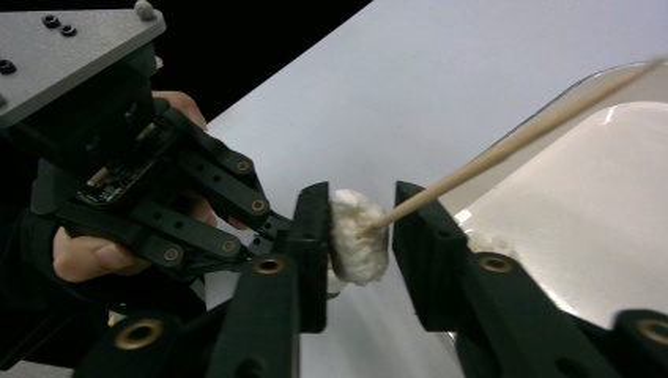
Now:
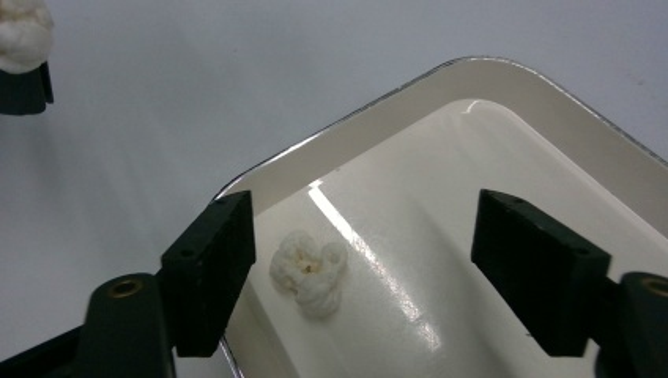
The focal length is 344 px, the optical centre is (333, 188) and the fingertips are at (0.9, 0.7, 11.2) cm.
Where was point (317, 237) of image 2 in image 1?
[485, 233]
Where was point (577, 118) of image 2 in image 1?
out of view
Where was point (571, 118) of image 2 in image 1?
out of view
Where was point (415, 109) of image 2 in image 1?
[552, 129]
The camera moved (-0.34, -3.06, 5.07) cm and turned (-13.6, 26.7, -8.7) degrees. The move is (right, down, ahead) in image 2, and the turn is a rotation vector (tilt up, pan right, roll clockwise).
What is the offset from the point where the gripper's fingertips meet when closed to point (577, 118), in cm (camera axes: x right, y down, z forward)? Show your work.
In image 1: out of view, so can't triangulate
Estimated depth ≈ 12.9 cm
Right of the camera ≈ 9.3 cm
Down from the camera ≈ -2.6 cm
Offset = (right, down, depth) − fingertips = (9.3, -2.6, 12.9) − (0.9, 0.7, 11.2) = (8.4, -3.3, 1.7) cm
Between the fingers? no
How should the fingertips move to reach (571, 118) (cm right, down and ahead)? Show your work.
In image 1: out of view, so can't triangulate
Estimated depth ≈ 13.1 cm
Right of the camera = (x − centre x) × depth ÷ focal length = (571 − 333) × 13.1 ÷ 344 = 9.1 cm
Down from the camera = (y − centre y) × depth ÷ focal length = (118 − 188) × 13.1 ÷ 344 = -2.7 cm
Offset = (right, down, depth) − fingertips = (9.1, -2.7, 13.1) − (0.9, 0.7, 11.2) = (8.2, -3.4, 1.9) cm
Between the fingers? no
